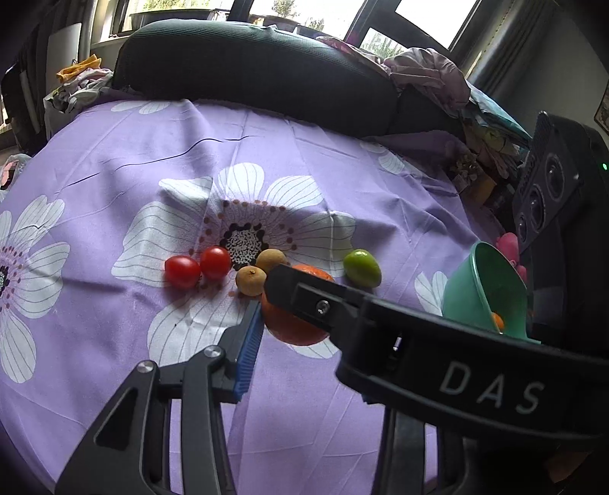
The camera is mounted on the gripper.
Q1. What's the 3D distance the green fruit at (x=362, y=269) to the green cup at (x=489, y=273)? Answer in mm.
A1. 247 millimetres

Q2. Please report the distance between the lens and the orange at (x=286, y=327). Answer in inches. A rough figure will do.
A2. 4 inches

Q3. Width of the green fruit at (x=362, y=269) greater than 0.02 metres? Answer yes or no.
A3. yes

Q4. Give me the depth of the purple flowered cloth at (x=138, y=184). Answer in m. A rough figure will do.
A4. 0.19 metres

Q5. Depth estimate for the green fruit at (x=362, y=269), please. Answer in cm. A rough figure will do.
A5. 22 centimetres

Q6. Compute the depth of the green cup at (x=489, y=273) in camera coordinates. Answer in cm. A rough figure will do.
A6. 29 centimetres

